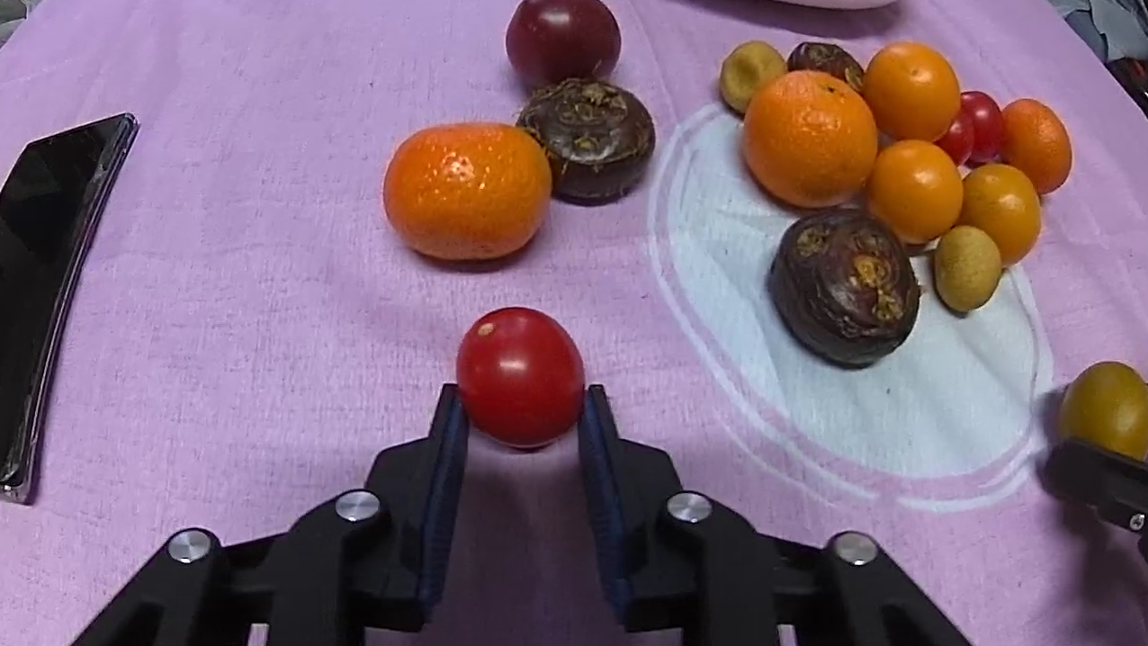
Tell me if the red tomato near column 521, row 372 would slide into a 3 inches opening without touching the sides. yes
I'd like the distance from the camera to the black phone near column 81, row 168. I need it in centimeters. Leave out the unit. 16.6
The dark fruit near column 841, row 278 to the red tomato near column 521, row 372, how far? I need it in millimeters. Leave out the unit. 85
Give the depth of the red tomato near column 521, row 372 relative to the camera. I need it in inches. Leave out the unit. 4.2
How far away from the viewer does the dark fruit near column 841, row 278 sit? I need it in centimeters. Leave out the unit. 12.4
